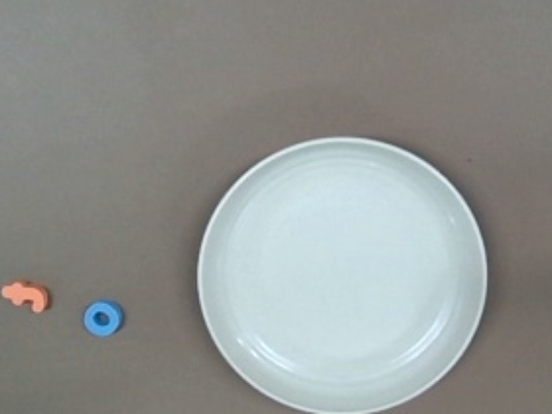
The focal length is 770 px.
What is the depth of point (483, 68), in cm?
51.7
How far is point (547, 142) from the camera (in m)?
0.529
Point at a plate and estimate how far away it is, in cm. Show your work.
Location: (342, 251)
Edges: (198, 276), (485, 276)
Apparent span = 485 - 198 = 287 px
True span ≈ 19.7 cm
Depth = focal length * true span / apparent span = 770 * 19.7 / 287 = 52.9 cm
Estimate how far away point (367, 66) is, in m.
0.515
